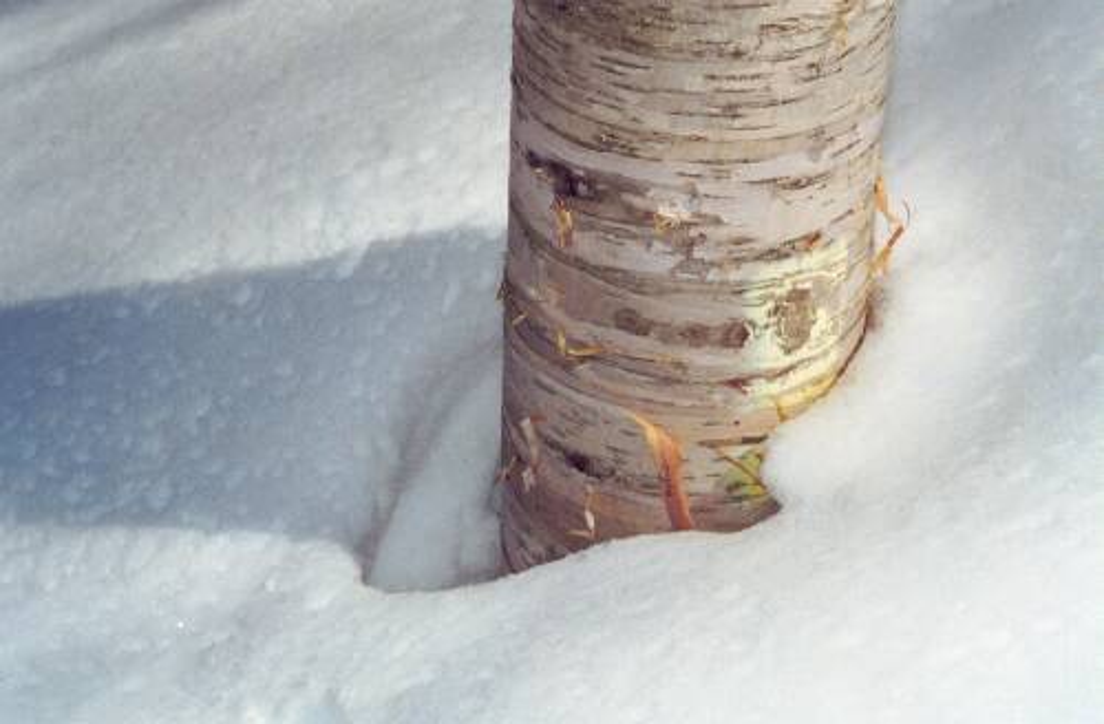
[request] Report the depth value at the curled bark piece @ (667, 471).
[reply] approx. 155 centimetres
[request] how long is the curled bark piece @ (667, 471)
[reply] approx. 7 centimetres
